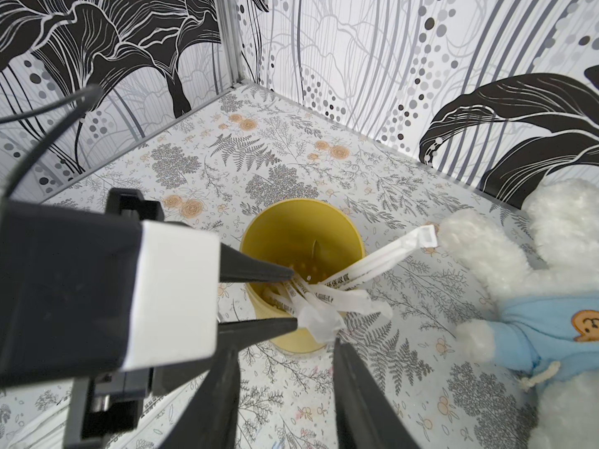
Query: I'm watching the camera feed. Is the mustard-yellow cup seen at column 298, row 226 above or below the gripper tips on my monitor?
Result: Above.
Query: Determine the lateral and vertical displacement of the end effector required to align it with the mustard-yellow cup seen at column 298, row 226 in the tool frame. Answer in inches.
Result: 0.4 inches right, then 3.1 inches down.
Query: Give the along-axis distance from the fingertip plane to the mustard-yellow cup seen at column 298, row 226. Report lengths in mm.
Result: 209 millimeters.
